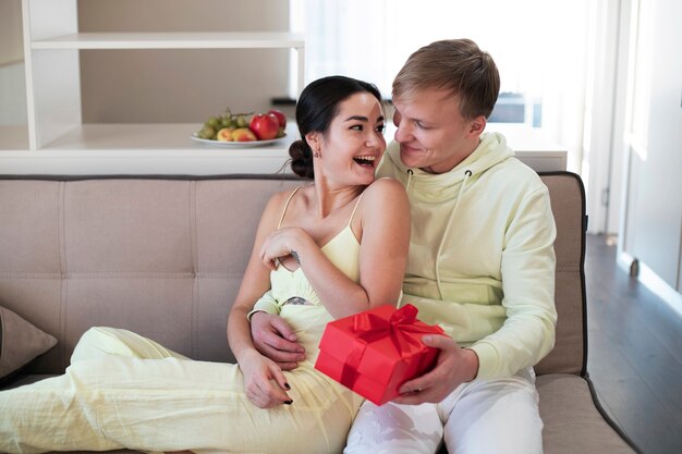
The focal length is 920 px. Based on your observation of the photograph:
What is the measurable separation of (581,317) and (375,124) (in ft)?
2.27

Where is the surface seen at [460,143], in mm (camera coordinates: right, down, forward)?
(248, -175, 1915)

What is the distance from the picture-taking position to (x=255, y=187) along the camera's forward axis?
225 centimetres

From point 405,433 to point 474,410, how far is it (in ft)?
0.47

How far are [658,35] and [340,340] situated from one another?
3179mm

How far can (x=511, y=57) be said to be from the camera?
561 cm

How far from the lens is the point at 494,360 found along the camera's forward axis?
1703 millimetres

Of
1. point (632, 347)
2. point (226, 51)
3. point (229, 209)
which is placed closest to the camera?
point (229, 209)

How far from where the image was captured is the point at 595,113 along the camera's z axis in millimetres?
5168

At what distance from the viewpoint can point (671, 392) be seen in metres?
3.23

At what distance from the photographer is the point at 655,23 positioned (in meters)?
4.22

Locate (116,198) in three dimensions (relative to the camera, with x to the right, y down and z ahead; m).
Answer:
(-0.55, -0.07, 2.26)

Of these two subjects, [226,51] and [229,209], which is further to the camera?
[226,51]

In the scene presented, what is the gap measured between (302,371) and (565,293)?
691mm

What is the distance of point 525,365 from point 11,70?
2.95m

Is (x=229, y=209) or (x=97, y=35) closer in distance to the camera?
(x=229, y=209)

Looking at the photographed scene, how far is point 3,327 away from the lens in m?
2.13

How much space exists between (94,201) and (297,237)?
2.08 ft

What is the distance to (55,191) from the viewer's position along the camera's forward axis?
2.27 metres

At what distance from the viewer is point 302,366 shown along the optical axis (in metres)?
1.89

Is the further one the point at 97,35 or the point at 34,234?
the point at 97,35

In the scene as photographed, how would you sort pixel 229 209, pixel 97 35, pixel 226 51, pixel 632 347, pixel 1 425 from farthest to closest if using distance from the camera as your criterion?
pixel 226 51 → pixel 632 347 → pixel 97 35 → pixel 229 209 → pixel 1 425

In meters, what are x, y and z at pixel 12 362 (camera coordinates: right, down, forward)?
(-0.76, 0.31, 2.12)
